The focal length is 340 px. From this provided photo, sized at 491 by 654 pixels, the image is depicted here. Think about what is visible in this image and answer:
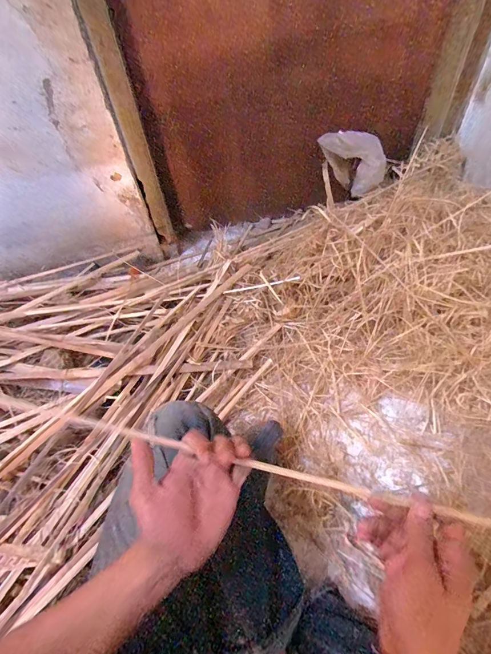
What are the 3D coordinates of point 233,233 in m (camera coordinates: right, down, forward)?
(-0.042, -0.320, 1.154)

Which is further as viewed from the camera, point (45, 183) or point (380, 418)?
point (45, 183)

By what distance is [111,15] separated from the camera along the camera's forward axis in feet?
2.305

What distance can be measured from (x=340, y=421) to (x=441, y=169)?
0.740 m

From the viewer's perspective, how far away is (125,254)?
3.253 ft

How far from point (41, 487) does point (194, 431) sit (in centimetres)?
45.4

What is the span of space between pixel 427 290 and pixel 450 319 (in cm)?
7.7

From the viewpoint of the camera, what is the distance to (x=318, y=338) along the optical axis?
0.834 m

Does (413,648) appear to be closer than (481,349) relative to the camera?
Yes

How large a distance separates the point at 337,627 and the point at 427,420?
0.399 m

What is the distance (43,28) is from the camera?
2.119ft

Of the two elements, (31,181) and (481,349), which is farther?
(31,181)

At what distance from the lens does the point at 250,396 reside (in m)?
0.758

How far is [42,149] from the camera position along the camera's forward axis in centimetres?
104.9

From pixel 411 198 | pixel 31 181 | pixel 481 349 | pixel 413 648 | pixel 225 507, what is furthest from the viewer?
pixel 31 181

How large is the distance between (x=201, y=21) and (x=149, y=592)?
1148 mm

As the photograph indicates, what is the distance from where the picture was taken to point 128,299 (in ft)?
2.909

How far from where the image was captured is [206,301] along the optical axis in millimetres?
851

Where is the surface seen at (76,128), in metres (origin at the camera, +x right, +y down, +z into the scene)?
(-0.402, -0.472, 0.806)

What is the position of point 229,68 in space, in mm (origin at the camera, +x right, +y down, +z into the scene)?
(-44, -726, 952)

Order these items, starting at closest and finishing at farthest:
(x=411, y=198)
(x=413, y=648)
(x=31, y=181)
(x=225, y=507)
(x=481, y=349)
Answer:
(x=413, y=648)
(x=225, y=507)
(x=481, y=349)
(x=411, y=198)
(x=31, y=181)

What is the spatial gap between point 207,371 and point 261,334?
0.165 metres

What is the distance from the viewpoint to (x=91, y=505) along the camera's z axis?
62.1 cm
